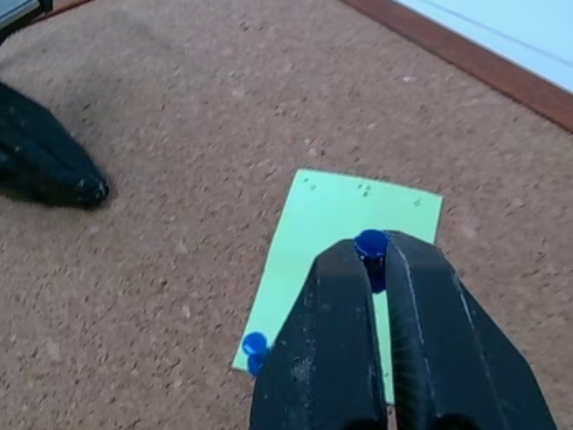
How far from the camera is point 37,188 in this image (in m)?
0.198

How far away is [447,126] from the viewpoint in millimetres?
203

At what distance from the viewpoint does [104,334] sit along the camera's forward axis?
0.544 ft

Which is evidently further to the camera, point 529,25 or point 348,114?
point 529,25

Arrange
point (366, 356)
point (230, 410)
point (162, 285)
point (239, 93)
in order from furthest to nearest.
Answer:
point (239, 93)
point (162, 285)
point (230, 410)
point (366, 356)

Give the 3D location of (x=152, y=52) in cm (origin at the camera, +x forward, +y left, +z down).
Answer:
(26.8, 6.6, -8.1)

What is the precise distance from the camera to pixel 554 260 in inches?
6.24

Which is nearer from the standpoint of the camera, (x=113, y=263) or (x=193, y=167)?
(x=113, y=263)

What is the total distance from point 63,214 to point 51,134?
0.030 meters

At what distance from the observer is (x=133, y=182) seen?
0.208 m

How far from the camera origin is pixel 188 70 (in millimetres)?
254

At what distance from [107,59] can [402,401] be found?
24.8 centimetres

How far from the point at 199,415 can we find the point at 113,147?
0.123m

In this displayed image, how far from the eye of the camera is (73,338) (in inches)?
6.55

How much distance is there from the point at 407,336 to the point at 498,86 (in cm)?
17.0

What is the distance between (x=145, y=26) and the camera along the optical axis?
287 mm

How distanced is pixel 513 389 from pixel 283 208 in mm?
131

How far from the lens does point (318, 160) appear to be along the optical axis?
20.1 centimetres

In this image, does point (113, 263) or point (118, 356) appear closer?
point (118, 356)

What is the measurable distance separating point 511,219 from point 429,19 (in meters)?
0.123

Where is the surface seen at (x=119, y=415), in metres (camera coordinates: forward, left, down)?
(0.148, 0.045, 0.054)

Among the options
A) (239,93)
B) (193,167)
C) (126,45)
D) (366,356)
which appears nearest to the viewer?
(366,356)

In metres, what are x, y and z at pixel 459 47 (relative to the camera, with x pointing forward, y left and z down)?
(0.233, -0.077, -0.075)
